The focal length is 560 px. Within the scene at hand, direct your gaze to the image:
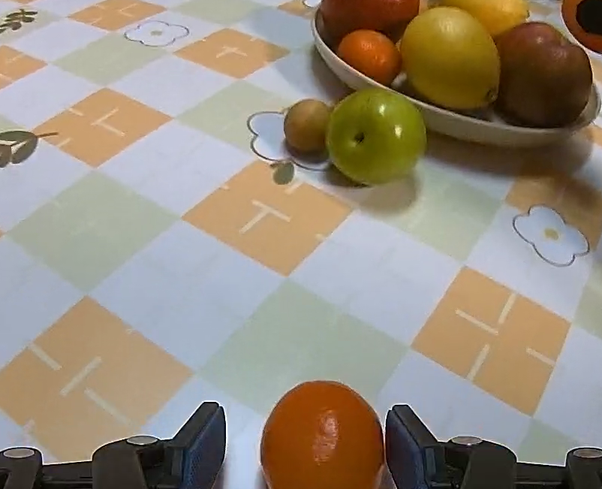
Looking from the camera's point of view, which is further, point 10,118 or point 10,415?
point 10,118

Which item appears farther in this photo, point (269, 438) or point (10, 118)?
point (10, 118)

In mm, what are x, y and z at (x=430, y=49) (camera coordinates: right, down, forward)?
(70, -107, 286)

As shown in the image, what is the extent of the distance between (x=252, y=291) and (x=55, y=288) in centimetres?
7.8

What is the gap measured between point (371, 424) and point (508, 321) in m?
0.104

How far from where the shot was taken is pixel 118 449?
9.6 centimetres

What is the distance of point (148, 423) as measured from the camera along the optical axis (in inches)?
6.73

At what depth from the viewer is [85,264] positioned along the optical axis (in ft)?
0.695

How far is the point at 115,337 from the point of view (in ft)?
0.628

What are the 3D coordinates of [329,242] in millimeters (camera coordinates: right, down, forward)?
(12, -1, 235)

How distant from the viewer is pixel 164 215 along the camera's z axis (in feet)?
0.772

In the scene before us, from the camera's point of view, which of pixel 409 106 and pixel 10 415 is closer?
pixel 10 415

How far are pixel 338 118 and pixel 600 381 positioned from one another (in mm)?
161

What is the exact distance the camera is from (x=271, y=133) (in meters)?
0.284

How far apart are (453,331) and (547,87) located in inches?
6.61

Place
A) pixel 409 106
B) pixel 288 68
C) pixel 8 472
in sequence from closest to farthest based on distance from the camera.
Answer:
pixel 8 472 → pixel 409 106 → pixel 288 68

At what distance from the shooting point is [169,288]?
209 mm

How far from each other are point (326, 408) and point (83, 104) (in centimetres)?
22.9

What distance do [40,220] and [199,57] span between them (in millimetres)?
161

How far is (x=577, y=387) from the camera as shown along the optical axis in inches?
7.84

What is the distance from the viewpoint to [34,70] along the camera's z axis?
12.16 inches

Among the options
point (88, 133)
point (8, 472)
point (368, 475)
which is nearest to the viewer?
point (8, 472)

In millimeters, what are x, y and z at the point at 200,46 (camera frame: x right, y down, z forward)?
(-65, -130, 344)
